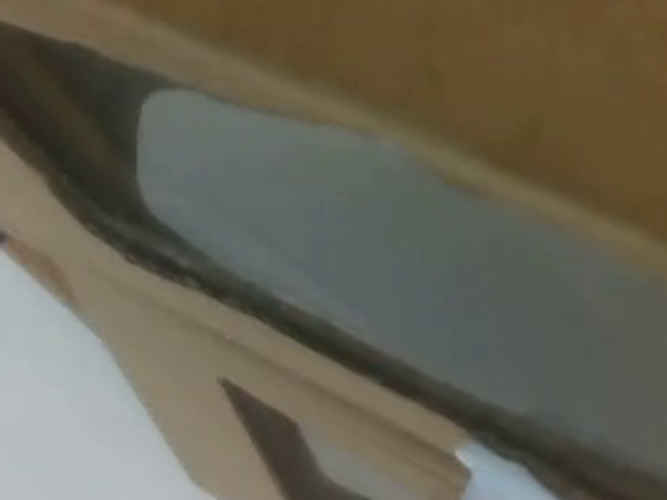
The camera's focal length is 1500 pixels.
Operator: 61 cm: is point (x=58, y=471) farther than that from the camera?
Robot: nope
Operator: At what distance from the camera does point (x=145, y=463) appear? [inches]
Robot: around 18.0 in
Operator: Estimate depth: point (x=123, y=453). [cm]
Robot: around 46.2 cm
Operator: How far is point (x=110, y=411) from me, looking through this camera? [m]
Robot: around 0.470 m
